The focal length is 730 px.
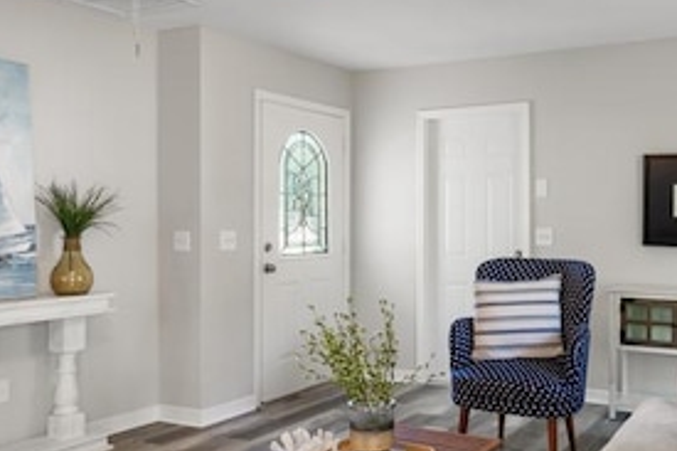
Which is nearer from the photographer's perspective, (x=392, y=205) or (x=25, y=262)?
(x=25, y=262)

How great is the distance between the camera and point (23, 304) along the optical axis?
12.7ft

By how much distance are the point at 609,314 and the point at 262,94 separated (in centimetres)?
266

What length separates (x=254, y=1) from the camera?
402cm

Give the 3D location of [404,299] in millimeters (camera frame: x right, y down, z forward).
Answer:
(528, 551, 5470)

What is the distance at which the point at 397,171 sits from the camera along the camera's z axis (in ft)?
18.1

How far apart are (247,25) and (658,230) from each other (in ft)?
9.21

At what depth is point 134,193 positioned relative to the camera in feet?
15.3

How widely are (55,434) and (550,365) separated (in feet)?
8.50

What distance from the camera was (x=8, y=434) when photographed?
163 inches

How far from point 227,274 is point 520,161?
208cm

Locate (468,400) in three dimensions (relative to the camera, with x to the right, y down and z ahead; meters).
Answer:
(0.67, 0.87, 3.59)

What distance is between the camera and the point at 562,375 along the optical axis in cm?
352

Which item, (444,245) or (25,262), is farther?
(444,245)

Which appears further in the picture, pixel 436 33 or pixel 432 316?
pixel 432 316

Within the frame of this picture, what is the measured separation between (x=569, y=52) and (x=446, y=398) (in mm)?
2504

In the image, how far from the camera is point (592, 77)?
15.0 feet

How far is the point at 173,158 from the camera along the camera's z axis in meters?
4.72

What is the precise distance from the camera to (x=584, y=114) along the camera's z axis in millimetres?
4610

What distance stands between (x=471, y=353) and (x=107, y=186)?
230 cm

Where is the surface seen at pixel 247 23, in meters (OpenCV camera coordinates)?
(-0.50, -1.19, 4.48)
